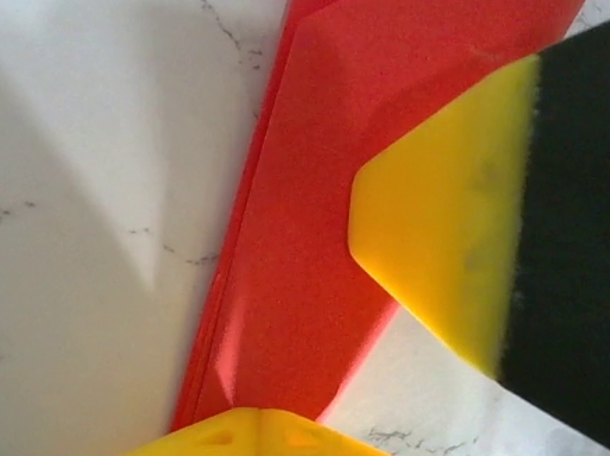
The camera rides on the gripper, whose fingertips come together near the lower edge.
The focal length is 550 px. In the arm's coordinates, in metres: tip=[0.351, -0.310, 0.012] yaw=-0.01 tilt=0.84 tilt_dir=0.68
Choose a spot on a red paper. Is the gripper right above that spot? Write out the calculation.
Red paper: pixel (398, 21)
Going straight down, the gripper lands at: (250, 436)
Gap right in the image ≈ 0.031 m
Gap up in the image ≈ 0.079 m
Image right, in the arm's axes = (cos(yaw), sin(yaw)) = (cos(-0.01), sin(-0.01)) = (1.000, -0.010)
Image up, in the arm's axes = (-sin(yaw), cos(yaw)) = (0.010, 1.000)
Move = gap right × image right + gap up × image up = 0.031 × (1.000, -0.010) + 0.079 × (0.010, 1.000) = (0.032, 0.079) m
New position = tip + move = (0.351, -0.310) + (0.032, 0.079) = (0.383, -0.231) m
Distance to move = √(0.032² + 0.079²) = 0.085 m
Lined up (within 0.02 m)? 0.085 ≥ 0.02, so no
